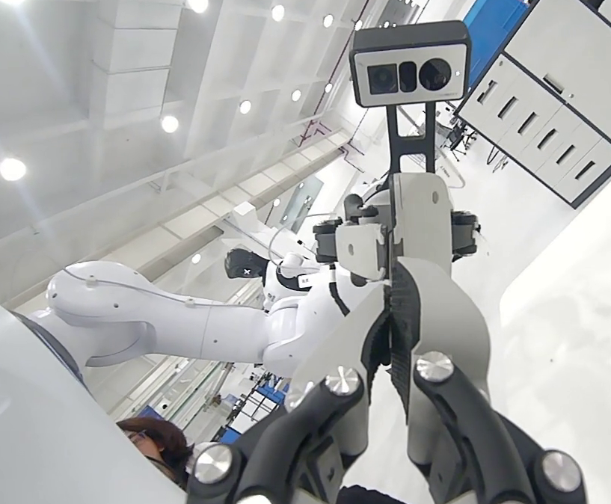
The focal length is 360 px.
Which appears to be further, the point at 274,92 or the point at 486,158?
the point at 274,92

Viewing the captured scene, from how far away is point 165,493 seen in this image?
397 millimetres

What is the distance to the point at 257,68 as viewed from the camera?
16.202ft

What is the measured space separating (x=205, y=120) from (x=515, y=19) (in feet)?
12.66

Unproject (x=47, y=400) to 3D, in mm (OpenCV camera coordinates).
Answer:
(-259, 148, 380)

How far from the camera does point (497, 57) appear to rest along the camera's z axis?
176.9cm

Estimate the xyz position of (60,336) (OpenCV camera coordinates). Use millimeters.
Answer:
(-321, 111, 510)

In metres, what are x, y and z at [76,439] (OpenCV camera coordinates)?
(-0.230, 0.187, 0.374)

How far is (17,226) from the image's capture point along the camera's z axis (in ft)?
12.04

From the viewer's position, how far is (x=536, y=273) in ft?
1.45

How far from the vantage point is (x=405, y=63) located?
194 millimetres

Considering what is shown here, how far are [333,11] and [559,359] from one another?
6128 mm

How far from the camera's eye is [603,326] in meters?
0.27

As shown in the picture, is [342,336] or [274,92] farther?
[274,92]

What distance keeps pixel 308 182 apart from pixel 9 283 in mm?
4127

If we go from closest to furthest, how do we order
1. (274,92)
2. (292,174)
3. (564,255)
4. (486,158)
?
(564,255), (486,158), (274,92), (292,174)

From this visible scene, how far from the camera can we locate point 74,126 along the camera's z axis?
3.57 m

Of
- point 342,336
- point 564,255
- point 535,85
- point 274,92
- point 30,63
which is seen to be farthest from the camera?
point 274,92

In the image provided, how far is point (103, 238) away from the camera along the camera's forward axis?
4612 mm

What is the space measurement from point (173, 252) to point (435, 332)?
526.6cm

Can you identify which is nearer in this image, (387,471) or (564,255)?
(564,255)

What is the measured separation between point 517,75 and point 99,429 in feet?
7.29

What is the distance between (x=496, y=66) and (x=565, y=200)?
86.3 cm
